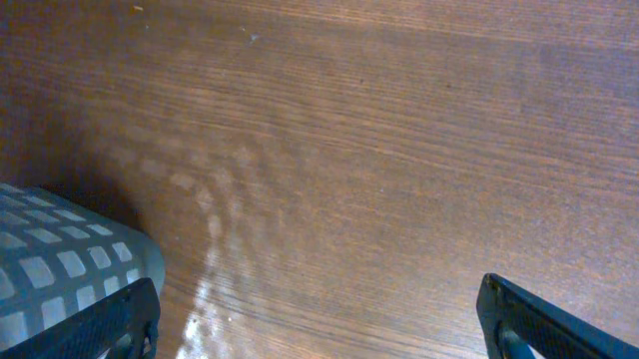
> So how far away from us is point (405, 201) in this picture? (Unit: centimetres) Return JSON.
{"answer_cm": 26.2}
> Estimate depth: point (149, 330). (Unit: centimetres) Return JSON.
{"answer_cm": 9.1}
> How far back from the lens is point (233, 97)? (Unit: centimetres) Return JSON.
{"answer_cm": 29.3}
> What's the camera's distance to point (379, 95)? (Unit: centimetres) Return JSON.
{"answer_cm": 26.5}
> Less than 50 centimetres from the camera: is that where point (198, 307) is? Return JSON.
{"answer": true}
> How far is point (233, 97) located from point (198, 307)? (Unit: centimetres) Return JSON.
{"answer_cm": 19.9}
